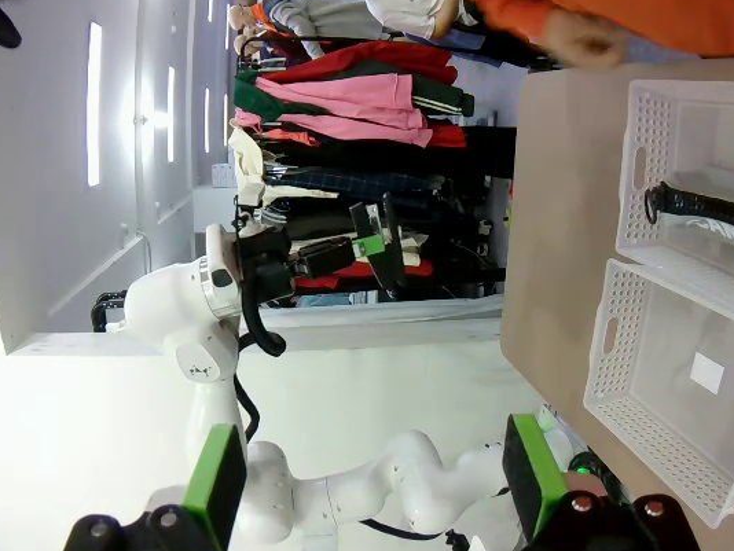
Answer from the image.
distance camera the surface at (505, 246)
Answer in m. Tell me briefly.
Somewhere near 3.06 meters.

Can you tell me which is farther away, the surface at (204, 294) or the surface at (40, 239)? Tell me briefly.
The surface at (40, 239), I'd say.

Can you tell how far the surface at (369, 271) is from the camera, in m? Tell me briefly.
Estimated at 2.25 meters.

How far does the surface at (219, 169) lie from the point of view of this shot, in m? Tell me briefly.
Estimated at 6.70 meters.

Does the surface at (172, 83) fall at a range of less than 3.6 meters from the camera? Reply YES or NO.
NO

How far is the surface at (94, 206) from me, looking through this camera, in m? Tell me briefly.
That's 3.00 meters.

